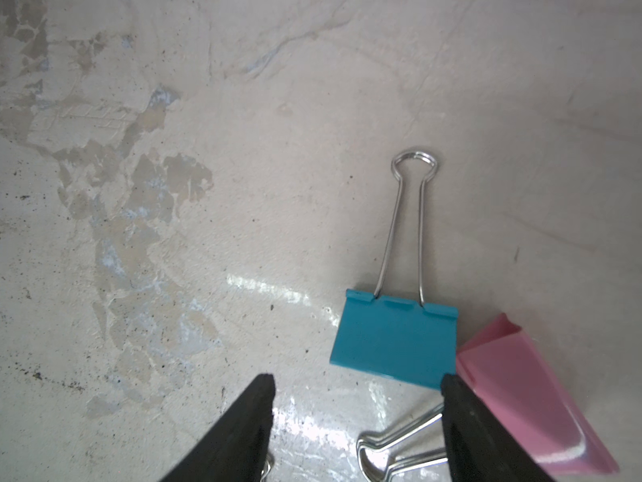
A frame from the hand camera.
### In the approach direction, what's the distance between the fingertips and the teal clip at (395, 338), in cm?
around 2.3 cm

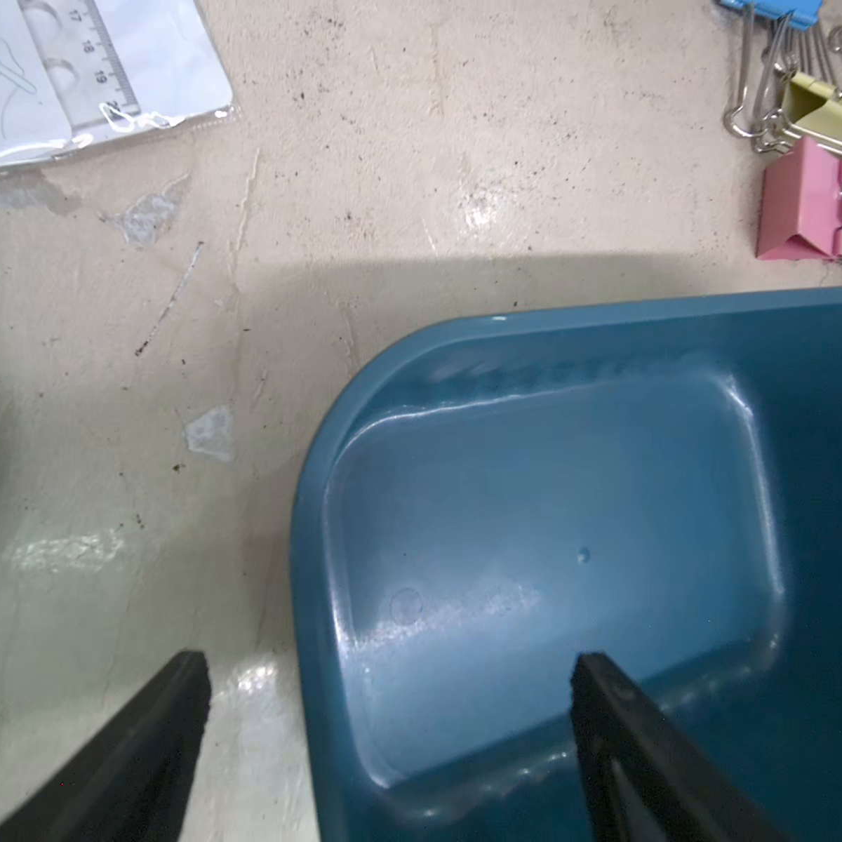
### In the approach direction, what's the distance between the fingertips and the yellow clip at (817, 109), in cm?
around 21.2 cm

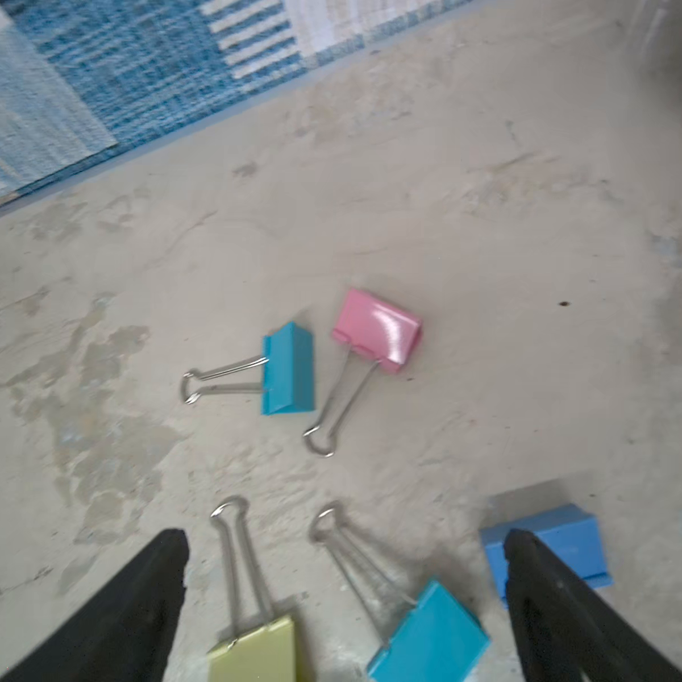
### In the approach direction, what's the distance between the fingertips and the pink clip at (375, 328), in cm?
around 15.1 cm

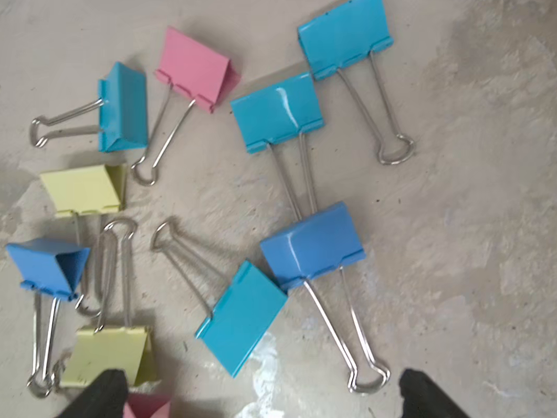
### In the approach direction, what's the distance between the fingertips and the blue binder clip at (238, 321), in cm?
around 8.7 cm

